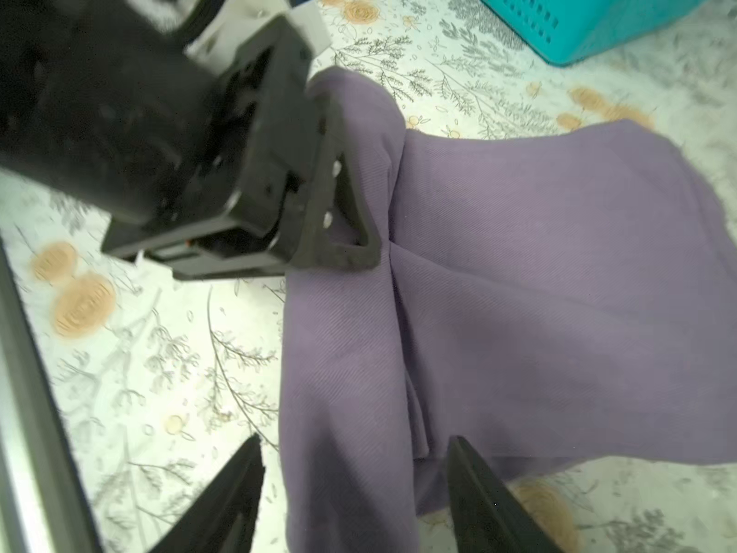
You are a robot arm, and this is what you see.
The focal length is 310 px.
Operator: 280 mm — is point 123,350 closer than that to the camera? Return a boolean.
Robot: true
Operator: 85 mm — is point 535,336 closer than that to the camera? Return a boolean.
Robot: false
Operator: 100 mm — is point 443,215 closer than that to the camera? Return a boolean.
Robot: false
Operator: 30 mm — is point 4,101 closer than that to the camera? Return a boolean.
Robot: false
